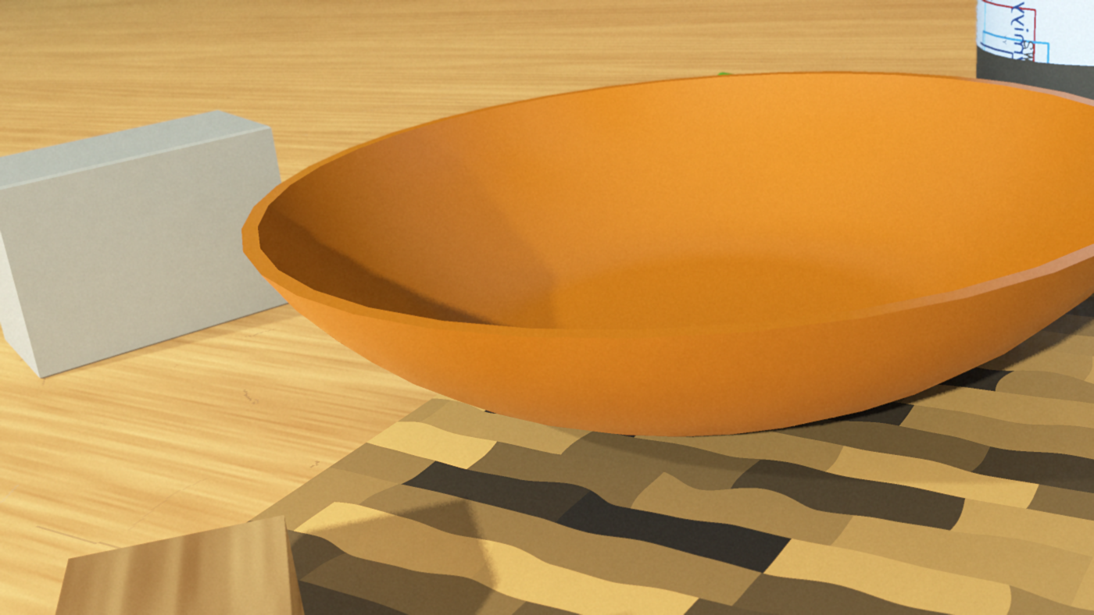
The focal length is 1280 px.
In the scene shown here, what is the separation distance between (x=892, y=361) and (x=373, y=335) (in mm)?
75

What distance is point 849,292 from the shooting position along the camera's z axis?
0.868ft

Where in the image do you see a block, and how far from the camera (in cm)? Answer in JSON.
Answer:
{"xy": [131, 238], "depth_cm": 28.2}

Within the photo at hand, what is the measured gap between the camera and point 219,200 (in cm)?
29.2

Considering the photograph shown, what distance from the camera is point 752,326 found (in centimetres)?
16.7

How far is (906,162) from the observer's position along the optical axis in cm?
29.2

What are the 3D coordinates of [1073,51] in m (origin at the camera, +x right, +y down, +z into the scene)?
(0.115, -0.056, 0.280)

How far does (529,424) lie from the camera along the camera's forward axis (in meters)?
0.231

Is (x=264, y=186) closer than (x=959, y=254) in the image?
No

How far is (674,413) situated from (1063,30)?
15.4 centimetres

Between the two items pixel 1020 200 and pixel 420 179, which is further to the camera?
pixel 420 179

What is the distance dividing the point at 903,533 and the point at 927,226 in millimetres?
109

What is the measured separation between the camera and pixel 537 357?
0.575ft

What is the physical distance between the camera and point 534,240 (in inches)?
11.78

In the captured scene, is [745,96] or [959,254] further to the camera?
[745,96]

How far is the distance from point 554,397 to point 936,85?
0.154 metres

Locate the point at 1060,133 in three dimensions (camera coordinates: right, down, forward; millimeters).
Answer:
(105, -36, 261)

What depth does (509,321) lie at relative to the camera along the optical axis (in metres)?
0.269
